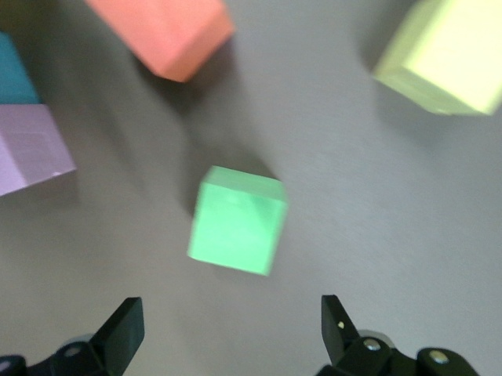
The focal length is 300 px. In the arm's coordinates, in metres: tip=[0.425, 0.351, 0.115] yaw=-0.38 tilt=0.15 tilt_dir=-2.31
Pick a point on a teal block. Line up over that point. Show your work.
Teal block: at (16, 74)
Spot straight below the gripper: (241, 249)
Gap right in the image ~ -0.180 m
Gap up in the image ~ 0.129 m
Image right, in the arm's axes = (cos(yaw), sin(yaw)) = (cos(-0.38), sin(-0.38)) = (0.929, -0.371)
Image up, in the arm's axes = (-sin(yaw), cos(yaw)) = (0.371, 0.929)
Move = gap right * image right + gap up * image up = -0.180 * (0.929, -0.371) + 0.129 * (0.371, 0.929) = (-0.119, 0.187) m
Target = tip + move = (0.425, 0.351) + (-0.119, 0.187) = (0.306, 0.538) m
Distance to move = sqrt((-0.119)**2 + 0.187**2) = 0.222 m
Lined up before the move (within 0.02 m)? 0.222 >= 0.02, so no
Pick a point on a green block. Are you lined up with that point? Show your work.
Green block: at (238, 220)
Spot straight below the gripper: (241, 249)
Gap right in the image ~ -0.003 m
Gap up in the image ~ 0.023 m
Image right, in the arm's axes = (cos(yaw), sin(yaw)) = (cos(-0.38), sin(-0.38)) = (0.929, -0.371)
Image up, in the arm's axes = (-sin(yaw), cos(yaw)) = (0.371, 0.929)
Move = gap right * image right + gap up * image up = -0.003 * (0.929, -0.371) + 0.023 * (0.371, 0.929) = (0.006, 0.022) m
Target = tip + move = (0.425, 0.351) + (0.006, 0.022) = (0.431, 0.373) m
Distance to move = sqrt(0.006**2 + 0.022**2) = 0.023 m
Lined up (within 0.02 m)? 0.023 >= 0.02, so no
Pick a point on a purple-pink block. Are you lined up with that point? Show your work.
Purple-pink block: at (30, 149)
Spot straight below the gripper: (241, 249)
Gap right in the image ~ -0.158 m
Gap up in the image ~ 0.073 m
Image right, in the arm's axes = (cos(yaw), sin(yaw)) = (cos(-0.38), sin(-0.38)) = (0.929, -0.371)
Image up, in the arm's axes = (-sin(yaw), cos(yaw)) = (0.371, 0.929)
Move = gap right * image right + gap up * image up = -0.158 * (0.929, -0.371) + 0.073 * (0.371, 0.929) = (-0.120, 0.126) m
Target = tip + move = (0.425, 0.351) + (-0.120, 0.126) = (0.305, 0.477) m
Distance to move = sqrt((-0.120)**2 + 0.126**2) = 0.174 m
Lined up (within 0.02 m)? 0.174 >= 0.02, so no
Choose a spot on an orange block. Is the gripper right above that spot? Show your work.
Orange block: at (166, 31)
Spot straight below the gripper: (241, 249)
Gap right in the image ~ -0.043 m
Gap up in the image ~ 0.146 m
Image right, in the arm's axes = (cos(yaw), sin(yaw)) = (cos(-0.38), sin(-0.38)) = (0.929, -0.371)
Image up, in the arm's axes = (-sin(yaw), cos(yaw)) = (0.371, 0.929)
Move = gap right * image right + gap up * image up = -0.043 * (0.929, -0.371) + 0.146 * (0.371, 0.929) = (0.014, 0.152) m
Target = tip + move = (0.425, 0.351) + (0.014, 0.152) = (0.439, 0.503) m
Distance to move = sqrt(0.014**2 + 0.152**2) = 0.153 m
Lined up (within 0.02 m)? 0.153 >= 0.02, so no
